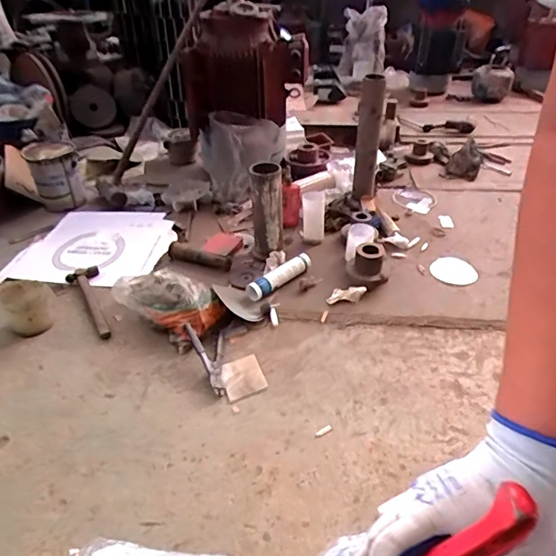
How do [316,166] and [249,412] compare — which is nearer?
[249,412]

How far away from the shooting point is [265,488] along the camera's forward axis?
902 millimetres

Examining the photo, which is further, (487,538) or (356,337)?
(356,337)

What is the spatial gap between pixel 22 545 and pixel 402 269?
116.7 cm

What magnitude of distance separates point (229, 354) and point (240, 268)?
1.274 ft

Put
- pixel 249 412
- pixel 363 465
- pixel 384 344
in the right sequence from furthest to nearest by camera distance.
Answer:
pixel 384 344 → pixel 249 412 → pixel 363 465

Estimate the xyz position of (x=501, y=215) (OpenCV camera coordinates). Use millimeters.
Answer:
(829, -233, 1781)

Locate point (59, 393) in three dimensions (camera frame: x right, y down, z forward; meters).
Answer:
(-0.528, 0.278, 1.155)

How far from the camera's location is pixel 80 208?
215.6 cm

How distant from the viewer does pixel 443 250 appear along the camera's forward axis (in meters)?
1.606

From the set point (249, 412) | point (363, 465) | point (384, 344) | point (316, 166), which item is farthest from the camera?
point (316, 166)

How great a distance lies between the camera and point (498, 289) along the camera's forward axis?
139.9cm

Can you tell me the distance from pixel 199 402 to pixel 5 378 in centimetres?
51.1

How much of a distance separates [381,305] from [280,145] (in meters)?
0.978

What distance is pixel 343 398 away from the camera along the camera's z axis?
109.4 centimetres

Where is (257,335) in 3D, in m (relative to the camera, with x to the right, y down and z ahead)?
(-0.054, 0.154, 1.278)

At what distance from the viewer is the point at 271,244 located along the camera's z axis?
1562 millimetres

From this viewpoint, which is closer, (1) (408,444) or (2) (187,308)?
(1) (408,444)

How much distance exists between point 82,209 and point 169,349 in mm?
1168

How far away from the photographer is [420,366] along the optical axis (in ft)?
3.837

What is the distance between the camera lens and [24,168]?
2.149 m

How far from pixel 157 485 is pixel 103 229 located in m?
1.144

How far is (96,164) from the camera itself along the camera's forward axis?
2.463 m
